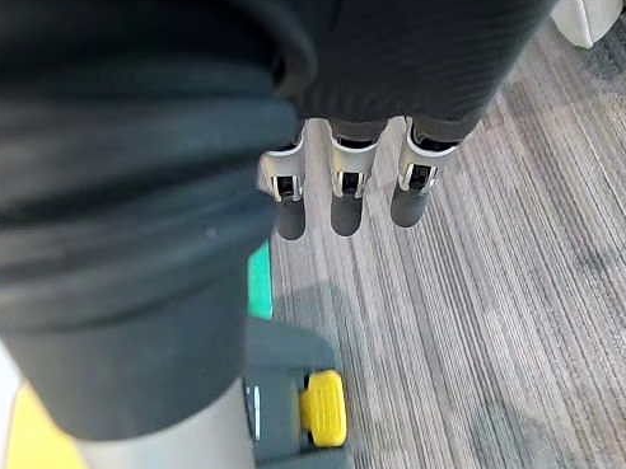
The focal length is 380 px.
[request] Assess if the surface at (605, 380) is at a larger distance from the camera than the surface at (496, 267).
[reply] no
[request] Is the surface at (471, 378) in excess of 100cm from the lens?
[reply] no
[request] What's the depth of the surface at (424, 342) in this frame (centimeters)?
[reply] 65.0
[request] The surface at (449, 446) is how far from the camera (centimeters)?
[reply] 57.8
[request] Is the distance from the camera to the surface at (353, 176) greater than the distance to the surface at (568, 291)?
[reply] no
